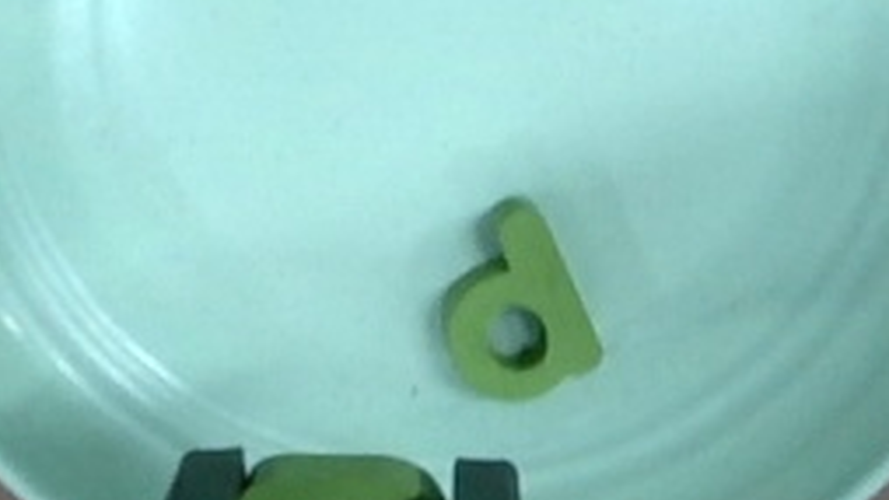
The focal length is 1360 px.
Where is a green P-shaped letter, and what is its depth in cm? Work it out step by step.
Location: (516, 319)
Opposite edges: (449, 333), (573, 276)
Apparent size = √((573 − 449)² + (333 − 276)²) = 136 px
Actual size ≈ 2.3 cm
Depth = focal length × actual size / apparent size = 1360 × 2.3 / 136 = 23.0 cm
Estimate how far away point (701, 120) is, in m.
0.234
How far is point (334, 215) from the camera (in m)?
0.231
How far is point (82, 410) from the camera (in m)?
0.220
